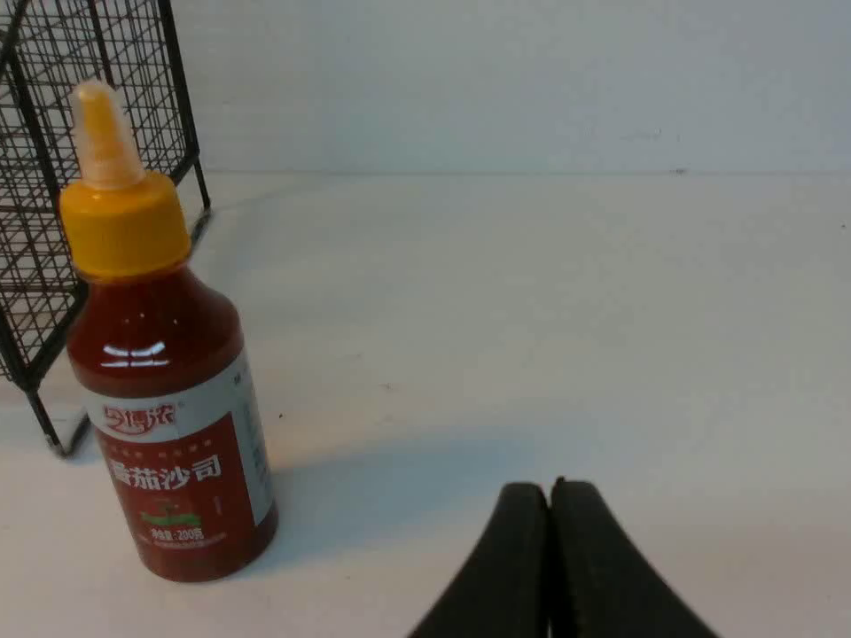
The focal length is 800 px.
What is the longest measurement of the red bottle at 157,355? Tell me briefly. It's about 0.170 metres long.
